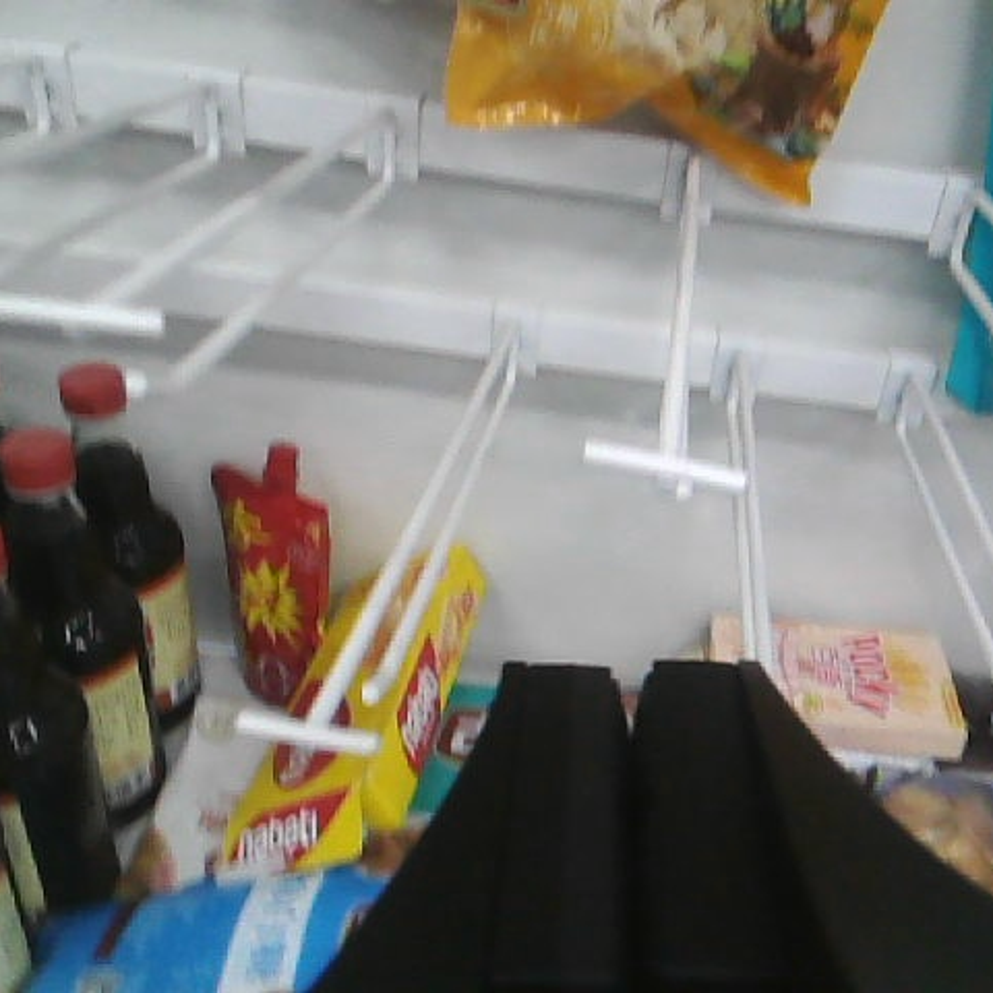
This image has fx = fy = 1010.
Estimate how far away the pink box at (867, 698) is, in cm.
66.8
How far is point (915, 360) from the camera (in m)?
0.550
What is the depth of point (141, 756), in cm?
56.1
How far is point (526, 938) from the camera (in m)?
0.073
